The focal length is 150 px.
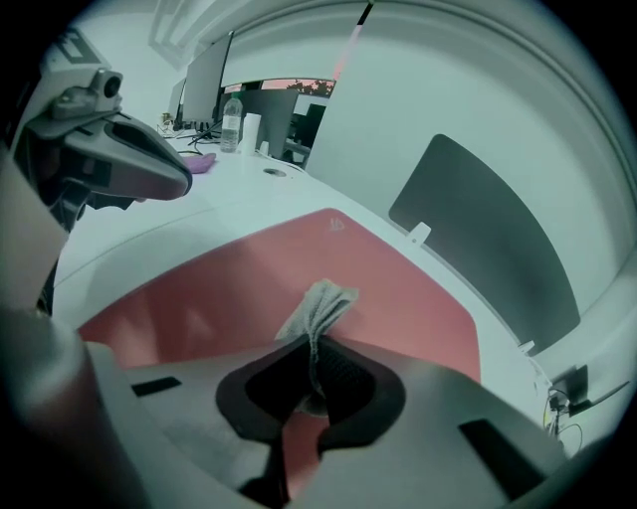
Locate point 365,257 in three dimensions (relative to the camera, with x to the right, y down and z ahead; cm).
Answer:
(7.3, -0.2, 22.6)

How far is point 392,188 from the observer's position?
544 mm

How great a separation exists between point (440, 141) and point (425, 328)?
0.361 metres

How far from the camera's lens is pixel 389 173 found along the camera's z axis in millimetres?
525

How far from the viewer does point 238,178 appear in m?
0.293

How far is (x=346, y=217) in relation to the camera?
0.306m

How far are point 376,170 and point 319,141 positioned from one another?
314 millimetres

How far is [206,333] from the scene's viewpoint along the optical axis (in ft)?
0.301

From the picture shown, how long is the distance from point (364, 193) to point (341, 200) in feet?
1.012

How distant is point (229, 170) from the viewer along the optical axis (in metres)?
0.316

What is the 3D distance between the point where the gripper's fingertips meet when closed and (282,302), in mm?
40

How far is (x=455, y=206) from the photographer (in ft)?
0.844

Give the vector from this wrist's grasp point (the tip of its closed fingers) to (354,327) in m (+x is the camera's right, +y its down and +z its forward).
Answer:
(0.043, 0.014, 0.032)

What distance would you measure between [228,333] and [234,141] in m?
0.621

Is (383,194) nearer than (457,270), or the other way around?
(457,270)

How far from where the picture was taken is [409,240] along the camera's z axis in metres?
0.349

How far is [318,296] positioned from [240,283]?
7.5cm

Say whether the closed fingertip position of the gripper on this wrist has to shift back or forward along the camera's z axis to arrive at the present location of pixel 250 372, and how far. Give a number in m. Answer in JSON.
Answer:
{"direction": "back", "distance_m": 0.051}

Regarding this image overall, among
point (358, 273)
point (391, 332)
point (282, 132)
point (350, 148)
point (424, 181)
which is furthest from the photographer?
point (350, 148)

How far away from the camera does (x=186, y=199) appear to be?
0.190 m

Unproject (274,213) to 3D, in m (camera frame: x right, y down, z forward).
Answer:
(-0.072, -0.074, 0.234)

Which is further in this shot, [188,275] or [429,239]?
[429,239]

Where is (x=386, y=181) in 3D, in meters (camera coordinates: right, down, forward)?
(0.279, -0.318, 0.546)

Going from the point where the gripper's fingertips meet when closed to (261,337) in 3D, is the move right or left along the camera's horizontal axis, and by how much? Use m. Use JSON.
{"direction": "left", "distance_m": 0.038}

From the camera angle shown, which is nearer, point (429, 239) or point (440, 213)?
point (440, 213)

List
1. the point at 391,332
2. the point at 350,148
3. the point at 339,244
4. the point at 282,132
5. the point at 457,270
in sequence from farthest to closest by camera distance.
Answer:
1. the point at 350,148
2. the point at 282,132
3. the point at 457,270
4. the point at 339,244
5. the point at 391,332

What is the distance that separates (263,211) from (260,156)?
0.413 meters
